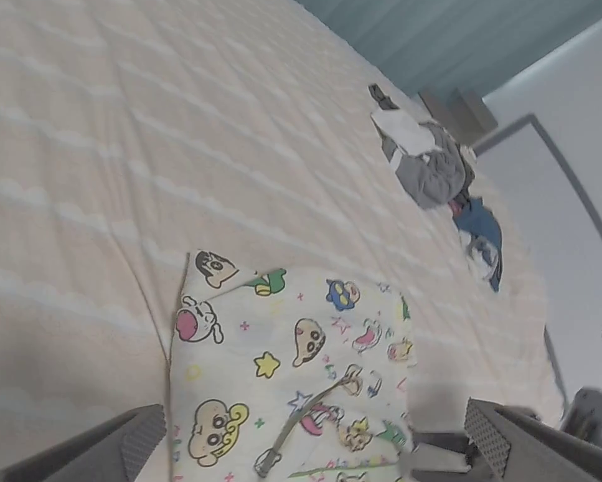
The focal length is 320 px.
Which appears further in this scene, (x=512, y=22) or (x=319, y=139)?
(x=512, y=22)

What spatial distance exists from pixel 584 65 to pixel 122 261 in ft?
7.42

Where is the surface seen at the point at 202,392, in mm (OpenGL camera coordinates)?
(-74, -111, -219)

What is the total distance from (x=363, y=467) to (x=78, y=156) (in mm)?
405

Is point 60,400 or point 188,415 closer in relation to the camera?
point 60,400

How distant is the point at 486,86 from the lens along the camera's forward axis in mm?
1733

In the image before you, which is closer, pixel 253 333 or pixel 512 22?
pixel 253 333

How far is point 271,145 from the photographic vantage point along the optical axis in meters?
0.47

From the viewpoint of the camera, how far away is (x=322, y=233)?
0.45 meters

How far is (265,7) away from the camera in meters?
0.77

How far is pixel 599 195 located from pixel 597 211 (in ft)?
0.26

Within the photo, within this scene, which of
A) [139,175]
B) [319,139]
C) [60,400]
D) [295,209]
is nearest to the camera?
[60,400]

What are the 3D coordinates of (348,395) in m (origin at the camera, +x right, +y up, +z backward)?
(0.048, -0.156, -0.304)

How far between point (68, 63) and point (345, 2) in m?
1.38

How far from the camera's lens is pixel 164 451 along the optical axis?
0.645 feet

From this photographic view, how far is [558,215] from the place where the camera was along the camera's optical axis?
1.27 meters

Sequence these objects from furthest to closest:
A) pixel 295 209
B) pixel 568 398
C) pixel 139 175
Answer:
pixel 568 398
pixel 295 209
pixel 139 175

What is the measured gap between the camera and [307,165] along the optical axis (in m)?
0.51

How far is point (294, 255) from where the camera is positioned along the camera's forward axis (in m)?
0.40

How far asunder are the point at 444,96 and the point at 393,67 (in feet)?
1.50

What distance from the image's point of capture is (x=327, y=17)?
131.5cm

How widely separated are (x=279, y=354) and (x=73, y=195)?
227 mm

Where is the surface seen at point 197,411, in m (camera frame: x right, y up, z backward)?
(-0.076, -0.123, -0.212)
